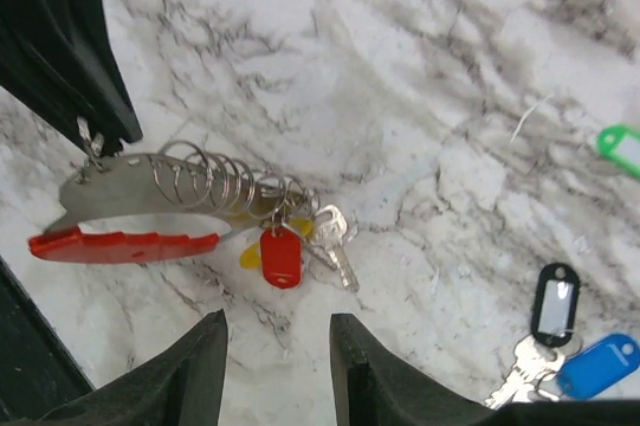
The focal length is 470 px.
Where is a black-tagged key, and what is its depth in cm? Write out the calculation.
Position in the image: (558, 288)
Edge pixels: (548, 345), (561, 265)
Apparent size = √((561 - 548)² + (345 - 265)²) = 81 px
Physical size ≈ 4.6 cm
Distance from the camera = focal length · physical size / apparent size = 470 · 4.6 / 81 = 26.7 cm
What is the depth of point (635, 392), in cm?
25.1
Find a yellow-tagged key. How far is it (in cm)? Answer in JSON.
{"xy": [251, 256], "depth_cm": 28.1}
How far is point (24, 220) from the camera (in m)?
0.301
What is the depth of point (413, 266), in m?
0.272
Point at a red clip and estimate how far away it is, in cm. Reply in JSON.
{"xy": [75, 246], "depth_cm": 18.8}
